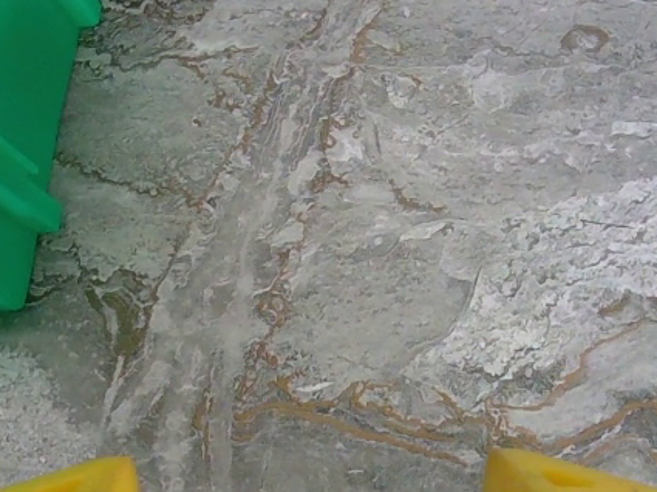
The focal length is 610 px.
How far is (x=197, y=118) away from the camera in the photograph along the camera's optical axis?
0.717 feet

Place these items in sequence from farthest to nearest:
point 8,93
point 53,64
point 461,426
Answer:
point 53,64 → point 8,93 → point 461,426

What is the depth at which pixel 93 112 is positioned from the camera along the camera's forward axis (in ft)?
0.747

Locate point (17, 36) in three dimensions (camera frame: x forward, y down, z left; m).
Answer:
(0.195, -0.069, 0.103)

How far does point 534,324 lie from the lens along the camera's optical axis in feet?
0.570

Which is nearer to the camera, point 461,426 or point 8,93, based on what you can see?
point 461,426

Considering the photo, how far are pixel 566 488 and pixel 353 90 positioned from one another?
0.161 metres

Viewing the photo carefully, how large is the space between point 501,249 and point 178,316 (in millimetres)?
103

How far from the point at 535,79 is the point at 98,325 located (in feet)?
0.543

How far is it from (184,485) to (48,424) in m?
0.050

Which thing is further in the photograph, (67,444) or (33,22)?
(33,22)

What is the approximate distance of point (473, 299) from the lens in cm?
17.9

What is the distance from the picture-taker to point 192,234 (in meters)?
0.202

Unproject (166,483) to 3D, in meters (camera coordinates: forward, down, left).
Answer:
(0.173, 0.070, 0.048)

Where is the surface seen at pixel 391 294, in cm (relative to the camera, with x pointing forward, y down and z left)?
(18.3, 1.5, -1.9)

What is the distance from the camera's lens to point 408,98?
207 millimetres

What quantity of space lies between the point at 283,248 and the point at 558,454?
99 mm

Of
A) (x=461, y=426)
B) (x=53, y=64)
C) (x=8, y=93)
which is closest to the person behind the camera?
(x=461, y=426)

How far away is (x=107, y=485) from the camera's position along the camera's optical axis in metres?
0.079

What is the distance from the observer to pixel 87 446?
18.1cm

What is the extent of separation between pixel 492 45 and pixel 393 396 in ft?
0.406

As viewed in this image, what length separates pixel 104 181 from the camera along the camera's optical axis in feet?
0.707

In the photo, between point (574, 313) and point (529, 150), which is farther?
point (529, 150)
